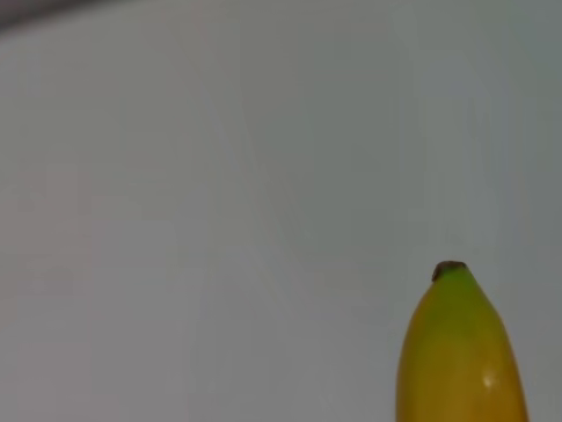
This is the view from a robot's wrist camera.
what is distance of the spot at [82, 249] to the camera
I need it in cm. Number only.
Answer:
42.4
The spot at [554, 41] to the spot at [201, 87], how far? I need it in cm. Number only.
Answer:
22.6
Find the depth of the spot at [201, 87]. I need it in cm. Number only.
Answer:
47.2
